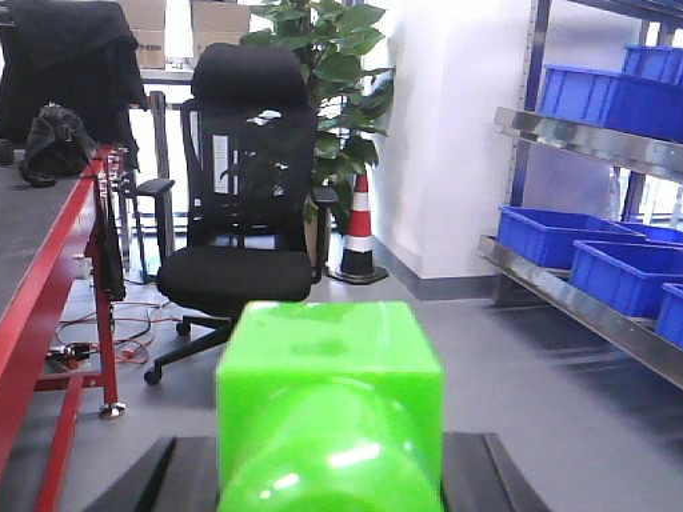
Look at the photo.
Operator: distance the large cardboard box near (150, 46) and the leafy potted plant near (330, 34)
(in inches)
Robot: Approximately 30.6 in.
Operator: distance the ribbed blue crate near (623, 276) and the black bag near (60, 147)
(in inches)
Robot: Approximately 65.4 in.
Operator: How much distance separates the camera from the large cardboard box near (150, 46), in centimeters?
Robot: I'd say 282.4 cm.
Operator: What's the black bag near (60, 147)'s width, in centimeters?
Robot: Close to 15.9 cm.
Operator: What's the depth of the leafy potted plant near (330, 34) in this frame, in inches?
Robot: I'd say 114.1 in.
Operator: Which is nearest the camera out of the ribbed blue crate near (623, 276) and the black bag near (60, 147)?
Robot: Going with the black bag.
